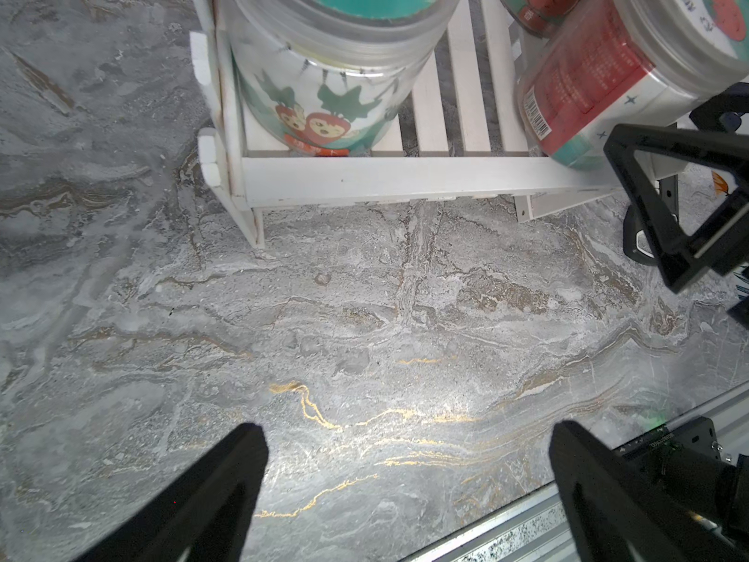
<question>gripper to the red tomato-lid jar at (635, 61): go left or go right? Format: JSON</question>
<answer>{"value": "right"}</answer>
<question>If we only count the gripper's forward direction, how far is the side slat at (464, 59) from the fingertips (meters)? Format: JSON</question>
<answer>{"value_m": 0.177}</answer>
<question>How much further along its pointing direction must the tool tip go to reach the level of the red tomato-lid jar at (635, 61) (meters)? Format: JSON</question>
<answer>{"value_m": 0.111}</answer>
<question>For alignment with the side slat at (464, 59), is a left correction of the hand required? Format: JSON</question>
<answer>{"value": false}</answer>
